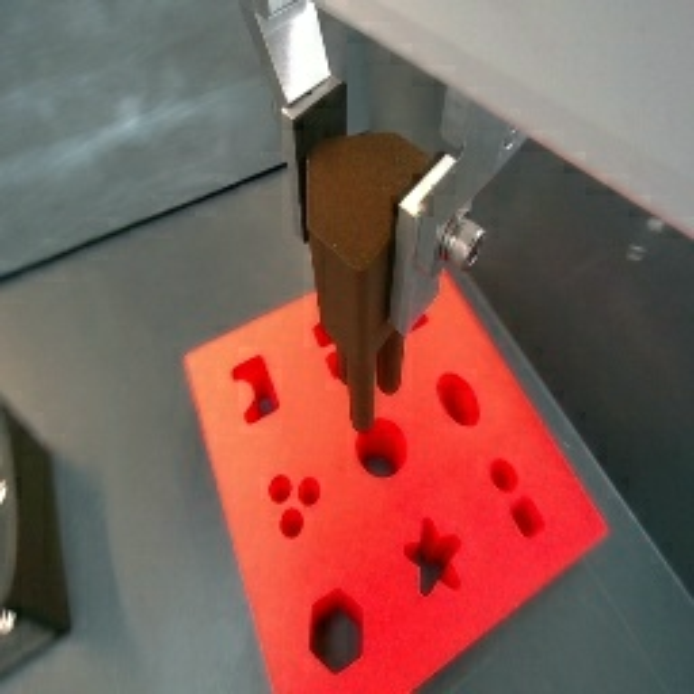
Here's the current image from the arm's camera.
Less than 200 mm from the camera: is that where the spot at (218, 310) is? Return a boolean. False
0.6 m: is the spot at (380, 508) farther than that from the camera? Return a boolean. False
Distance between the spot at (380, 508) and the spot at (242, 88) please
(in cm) Around 39.1 cm.
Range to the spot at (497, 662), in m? 0.289 m or so.
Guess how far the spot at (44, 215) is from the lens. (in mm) Looks like 435 mm.
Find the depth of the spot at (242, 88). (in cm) It's 48.5 cm away.
